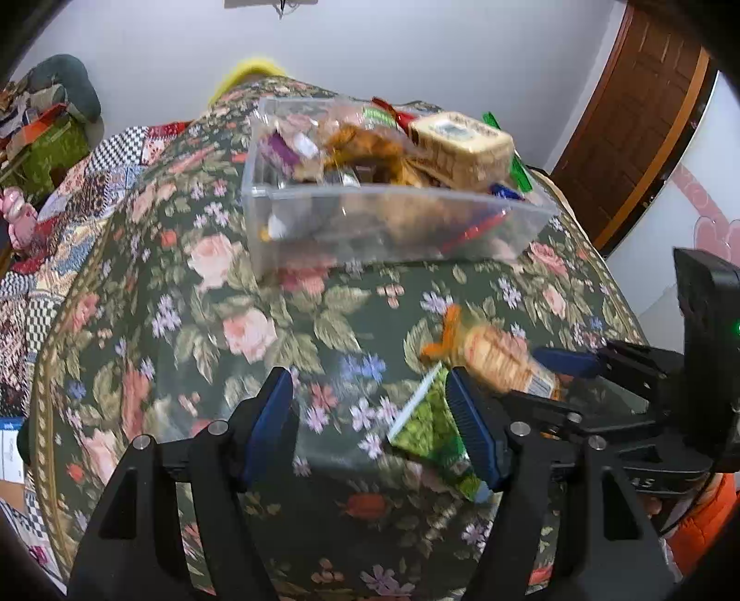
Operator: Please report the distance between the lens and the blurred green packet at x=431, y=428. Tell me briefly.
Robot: 0.126m, roughly.
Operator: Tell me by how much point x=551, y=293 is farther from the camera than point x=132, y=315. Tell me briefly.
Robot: Point x=551, y=293 is 0.082m farther back.
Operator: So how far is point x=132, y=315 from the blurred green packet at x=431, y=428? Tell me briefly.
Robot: Best guess: 0.216m.
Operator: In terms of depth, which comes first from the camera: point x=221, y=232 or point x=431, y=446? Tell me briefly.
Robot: That would be point x=431, y=446.
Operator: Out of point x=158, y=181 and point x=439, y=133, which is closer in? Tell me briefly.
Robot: Closer: point x=439, y=133
